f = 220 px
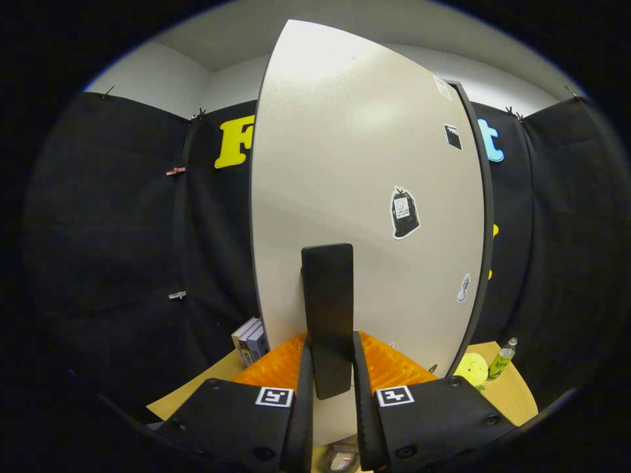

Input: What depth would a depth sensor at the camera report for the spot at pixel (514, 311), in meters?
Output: 0.606 metres
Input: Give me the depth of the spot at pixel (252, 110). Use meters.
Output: 0.751 metres
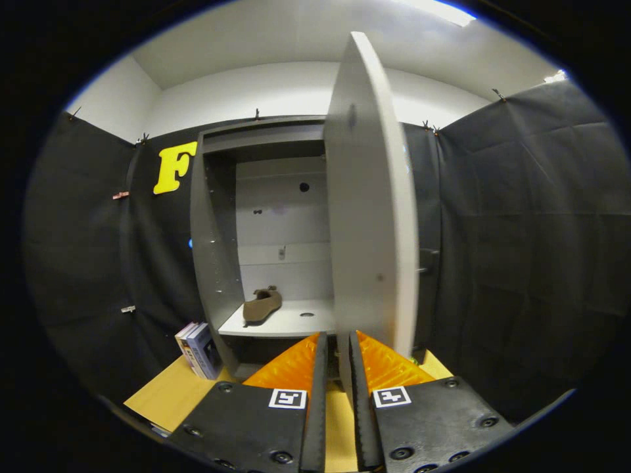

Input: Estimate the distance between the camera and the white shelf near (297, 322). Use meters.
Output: 0.539 metres
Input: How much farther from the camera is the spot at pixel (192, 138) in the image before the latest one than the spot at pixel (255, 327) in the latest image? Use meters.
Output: 0.314 metres
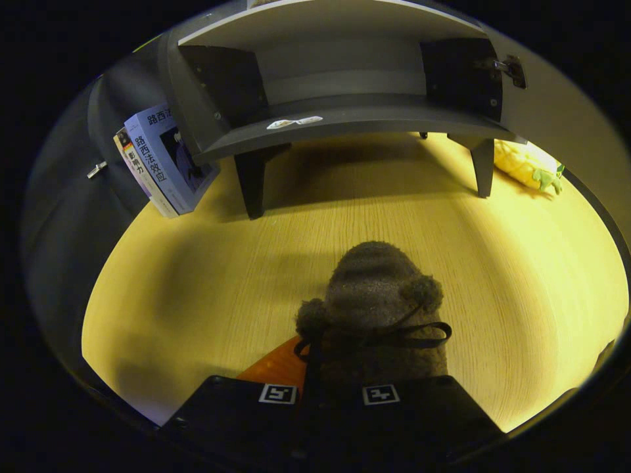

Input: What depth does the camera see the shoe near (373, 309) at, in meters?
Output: 0.113 metres
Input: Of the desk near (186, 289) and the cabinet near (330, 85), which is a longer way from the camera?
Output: the cabinet
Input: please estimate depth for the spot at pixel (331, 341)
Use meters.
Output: 0.105 metres
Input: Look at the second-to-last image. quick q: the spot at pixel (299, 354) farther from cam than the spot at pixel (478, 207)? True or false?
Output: false
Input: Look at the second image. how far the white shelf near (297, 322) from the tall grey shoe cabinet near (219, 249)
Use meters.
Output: 0.318 metres
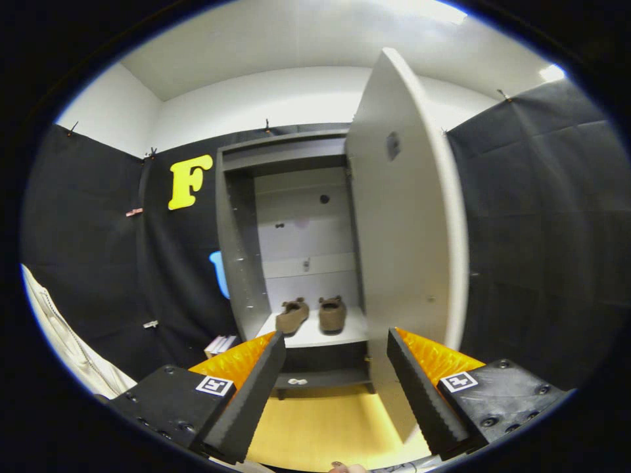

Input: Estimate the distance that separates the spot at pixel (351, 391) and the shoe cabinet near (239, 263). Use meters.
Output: 0.600 metres
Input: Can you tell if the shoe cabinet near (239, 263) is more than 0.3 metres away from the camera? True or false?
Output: true
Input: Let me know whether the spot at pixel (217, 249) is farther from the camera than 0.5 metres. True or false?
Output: true
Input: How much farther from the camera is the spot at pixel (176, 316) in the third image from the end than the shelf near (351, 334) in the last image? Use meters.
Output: 0.265 metres
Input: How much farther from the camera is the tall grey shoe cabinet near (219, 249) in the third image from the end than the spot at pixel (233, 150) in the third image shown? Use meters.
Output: 0.398 metres
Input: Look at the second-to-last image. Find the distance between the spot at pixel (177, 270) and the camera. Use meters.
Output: 0.246 metres
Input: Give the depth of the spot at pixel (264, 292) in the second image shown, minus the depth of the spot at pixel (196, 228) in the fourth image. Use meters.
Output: -0.187 metres
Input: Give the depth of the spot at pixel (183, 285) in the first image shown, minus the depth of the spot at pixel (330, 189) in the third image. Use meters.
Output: 0.556 metres
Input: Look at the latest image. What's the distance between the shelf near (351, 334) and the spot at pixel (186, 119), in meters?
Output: 1.415 metres
